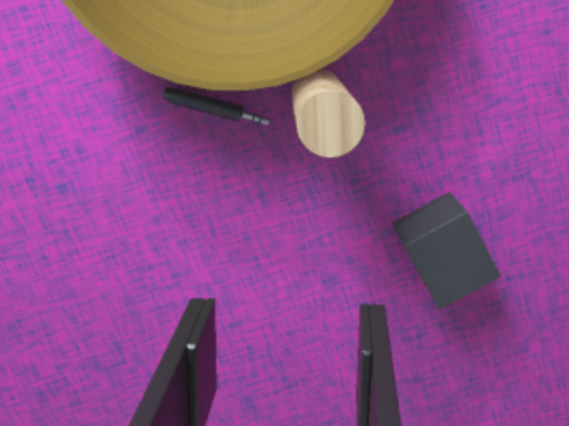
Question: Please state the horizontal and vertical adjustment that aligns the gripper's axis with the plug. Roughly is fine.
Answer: 5 cm to the left, then 3 cm up

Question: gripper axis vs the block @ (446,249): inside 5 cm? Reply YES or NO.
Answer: NO

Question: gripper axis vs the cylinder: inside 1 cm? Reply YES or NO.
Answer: NO

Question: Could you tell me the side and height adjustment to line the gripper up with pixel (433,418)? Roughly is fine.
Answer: 7 cm to the right, then 16 cm down

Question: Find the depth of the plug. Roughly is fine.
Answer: 29 cm

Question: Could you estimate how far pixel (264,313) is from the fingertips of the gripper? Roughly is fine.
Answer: 19 cm

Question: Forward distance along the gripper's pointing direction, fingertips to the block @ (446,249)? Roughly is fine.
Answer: 15 cm

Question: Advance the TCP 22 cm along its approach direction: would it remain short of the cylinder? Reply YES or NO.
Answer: NO

